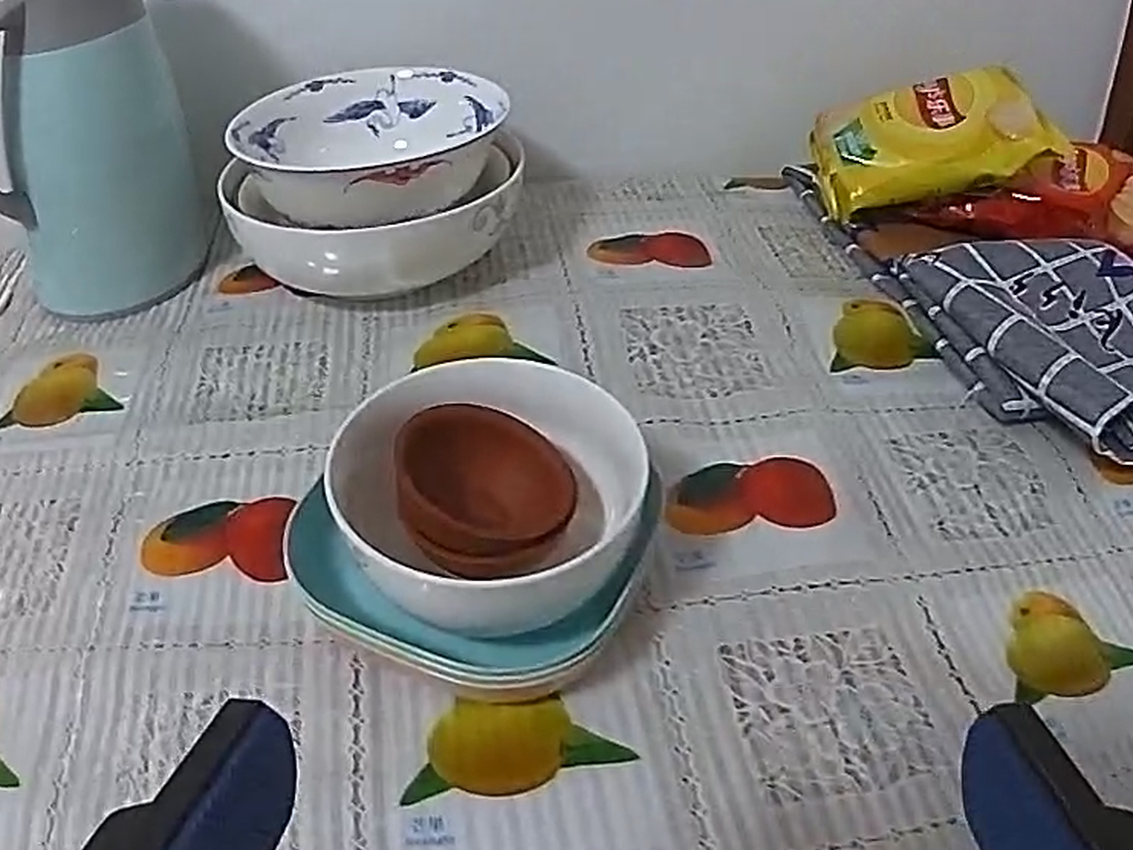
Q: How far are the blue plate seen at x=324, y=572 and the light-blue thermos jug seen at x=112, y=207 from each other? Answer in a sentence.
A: A string stretched from the blue plate seen at x=324, y=572 to the light-blue thermos jug seen at x=112, y=207 would measure 318 mm.
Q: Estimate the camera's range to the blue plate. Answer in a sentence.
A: By my estimate, the blue plate is 355 mm from the camera.
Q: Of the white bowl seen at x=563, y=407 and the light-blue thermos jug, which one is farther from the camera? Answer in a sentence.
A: Of the light-blue thermos jug and the white bowl seen at x=563, y=407, the camera is farther from the light-blue thermos jug.
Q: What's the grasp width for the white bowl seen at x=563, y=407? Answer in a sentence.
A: Edge to edge, the white bowl seen at x=563, y=407 spans 120 mm.
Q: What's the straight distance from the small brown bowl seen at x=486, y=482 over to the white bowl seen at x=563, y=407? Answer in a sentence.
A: The segment joining the small brown bowl seen at x=486, y=482 and the white bowl seen at x=563, y=407 has a length of 46 mm.
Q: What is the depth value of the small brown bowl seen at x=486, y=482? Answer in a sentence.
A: Relative to the camera, the small brown bowl seen at x=486, y=482 sits at a depth of 371 mm.
